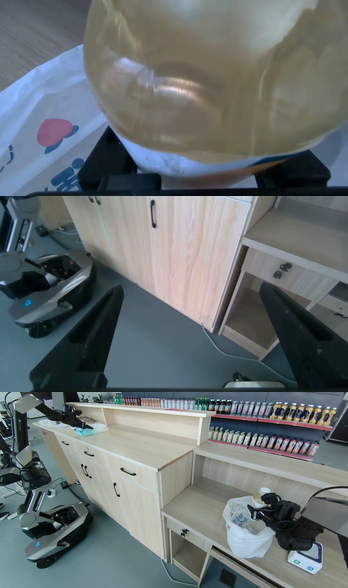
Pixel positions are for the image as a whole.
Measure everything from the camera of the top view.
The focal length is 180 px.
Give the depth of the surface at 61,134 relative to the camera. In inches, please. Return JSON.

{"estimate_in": 5.8}

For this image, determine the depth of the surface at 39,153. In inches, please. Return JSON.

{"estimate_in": 5.5}

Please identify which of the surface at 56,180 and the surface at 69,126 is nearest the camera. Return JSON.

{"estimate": "surface at 56,180"}

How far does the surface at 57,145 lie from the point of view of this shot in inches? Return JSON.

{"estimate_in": 5.6}

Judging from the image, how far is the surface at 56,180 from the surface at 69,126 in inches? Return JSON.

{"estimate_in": 1.7}

